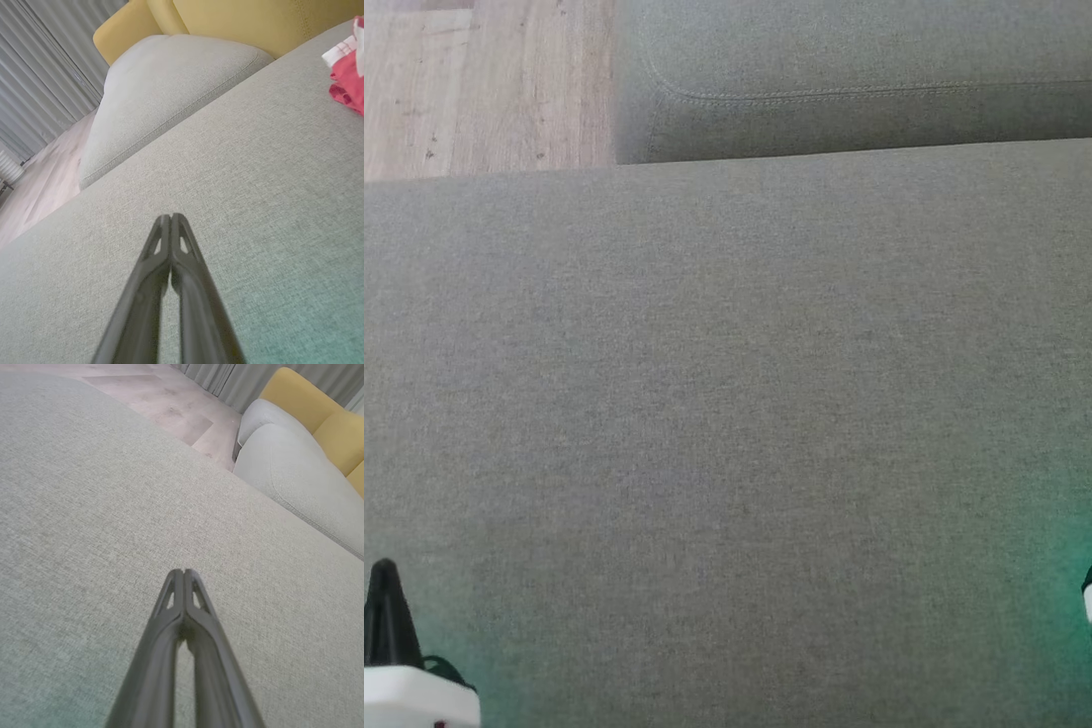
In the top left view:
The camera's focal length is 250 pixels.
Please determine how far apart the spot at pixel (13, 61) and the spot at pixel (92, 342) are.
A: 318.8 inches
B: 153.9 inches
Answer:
B
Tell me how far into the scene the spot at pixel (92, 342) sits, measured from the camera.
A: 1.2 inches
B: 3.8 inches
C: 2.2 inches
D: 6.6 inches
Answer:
D
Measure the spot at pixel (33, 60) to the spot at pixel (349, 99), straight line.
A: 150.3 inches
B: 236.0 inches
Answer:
A
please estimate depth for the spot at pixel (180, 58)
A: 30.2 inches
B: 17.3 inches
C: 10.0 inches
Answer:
A
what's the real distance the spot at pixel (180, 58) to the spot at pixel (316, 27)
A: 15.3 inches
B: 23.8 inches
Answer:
A
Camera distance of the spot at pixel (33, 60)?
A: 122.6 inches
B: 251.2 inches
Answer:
A
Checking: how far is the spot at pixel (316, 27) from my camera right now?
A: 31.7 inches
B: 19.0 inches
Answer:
B
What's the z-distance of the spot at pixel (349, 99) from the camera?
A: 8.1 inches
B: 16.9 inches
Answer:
A
